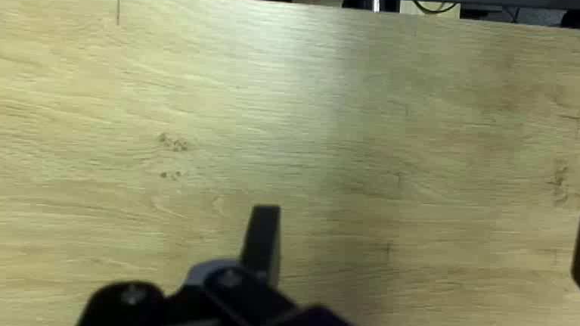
**Question:** The wooden table at pixel (13,206) is less than 20 centimeters from camera, true? Answer yes or no.
**Answer:** No

**Question:** So how far away from us is the point at (487,283) in this picture?
**Answer:** About 48 centimeters

**Question:** Give me the range from the camera to the point at (5,57).
**Answer:** About 43 centimeters

**Question:** Find the depth of the point at (340,212).
**Answer:** About 47 centimeters

